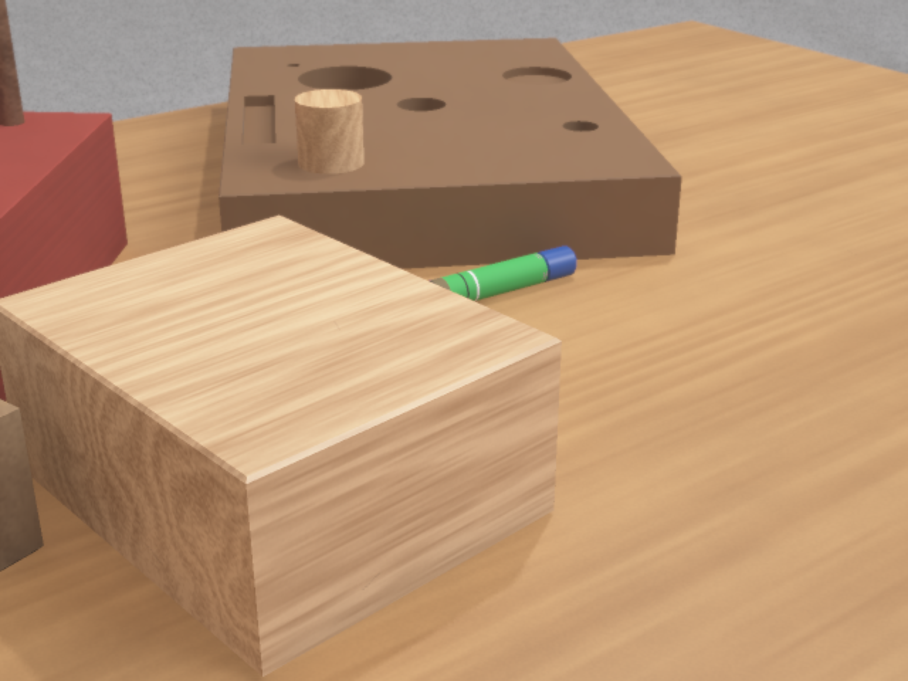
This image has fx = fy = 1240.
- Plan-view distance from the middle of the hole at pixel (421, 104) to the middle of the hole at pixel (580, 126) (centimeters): 6.3 centimetres
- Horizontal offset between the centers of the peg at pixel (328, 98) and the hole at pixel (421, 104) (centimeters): 7.4 centimetres
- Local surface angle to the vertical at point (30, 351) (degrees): 0 degrees
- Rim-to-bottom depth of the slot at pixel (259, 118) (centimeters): 0.4 centimetres
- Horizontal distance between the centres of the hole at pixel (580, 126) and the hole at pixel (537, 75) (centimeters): 7.0 centimetres
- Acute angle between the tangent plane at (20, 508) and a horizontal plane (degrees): 90 degrees
